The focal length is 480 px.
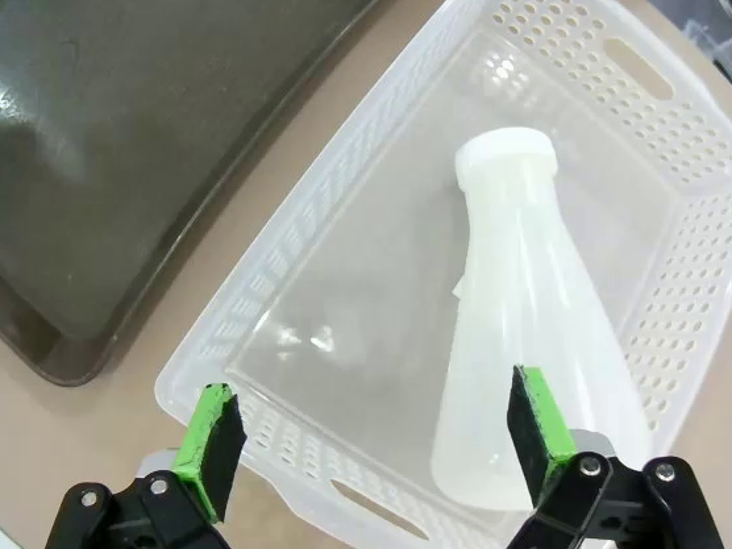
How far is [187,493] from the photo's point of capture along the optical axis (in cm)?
9.0

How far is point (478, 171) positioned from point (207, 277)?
14.7 centimetres

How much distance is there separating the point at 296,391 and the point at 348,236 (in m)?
0.085

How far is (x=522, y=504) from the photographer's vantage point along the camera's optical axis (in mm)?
179

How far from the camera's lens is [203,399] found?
127mm

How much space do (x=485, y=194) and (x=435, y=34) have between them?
0.078 metres

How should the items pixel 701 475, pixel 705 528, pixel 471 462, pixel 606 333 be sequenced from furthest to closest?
1. pixel 701 475
2. pixel 606 333
3. pixel 471 462
4. pixel 705 528

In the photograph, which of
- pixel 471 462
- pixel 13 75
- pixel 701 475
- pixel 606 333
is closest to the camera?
pixel 471 462

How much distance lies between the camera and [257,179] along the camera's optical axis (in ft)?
0.813

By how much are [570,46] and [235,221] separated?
0.729 feet

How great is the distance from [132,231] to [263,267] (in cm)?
9.8

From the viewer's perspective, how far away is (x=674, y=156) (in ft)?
0.873

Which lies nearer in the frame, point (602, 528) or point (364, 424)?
point (602, 528)

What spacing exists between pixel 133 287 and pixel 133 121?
0.308ft

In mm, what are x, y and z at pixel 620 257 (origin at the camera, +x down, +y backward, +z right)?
(-11, -276, 163)

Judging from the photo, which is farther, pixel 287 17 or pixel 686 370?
pixel 287 17

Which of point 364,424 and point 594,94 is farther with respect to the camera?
point 594,94

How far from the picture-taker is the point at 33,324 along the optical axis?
0.216 m

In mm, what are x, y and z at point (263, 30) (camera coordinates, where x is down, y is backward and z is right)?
(-144, -254, -61)

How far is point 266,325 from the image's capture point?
24.0 cm

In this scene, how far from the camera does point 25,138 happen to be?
228mm

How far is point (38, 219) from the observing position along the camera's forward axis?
0.227 metres

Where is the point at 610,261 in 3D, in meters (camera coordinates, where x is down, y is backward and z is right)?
(-0.009, -0.275, 0.154)
